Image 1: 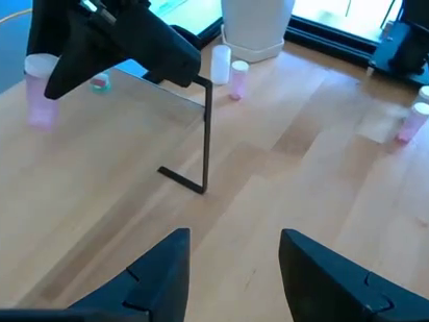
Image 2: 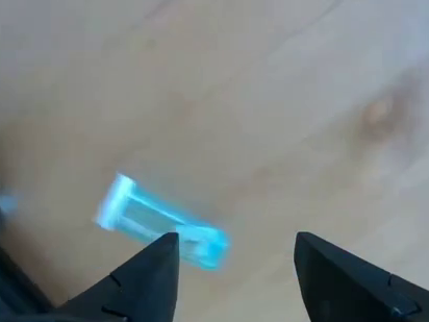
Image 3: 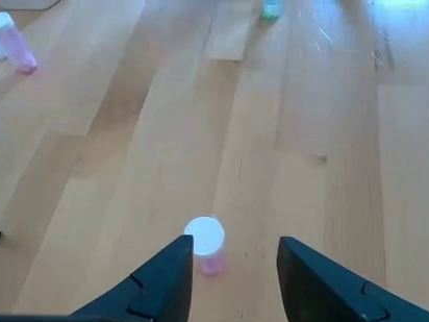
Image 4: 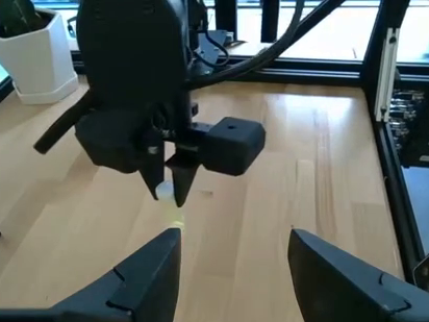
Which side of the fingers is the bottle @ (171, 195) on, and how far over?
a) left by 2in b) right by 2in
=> a) left by 2in
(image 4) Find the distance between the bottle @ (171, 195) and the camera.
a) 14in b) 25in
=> a) 14in
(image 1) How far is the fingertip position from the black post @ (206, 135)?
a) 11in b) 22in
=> a) 11in
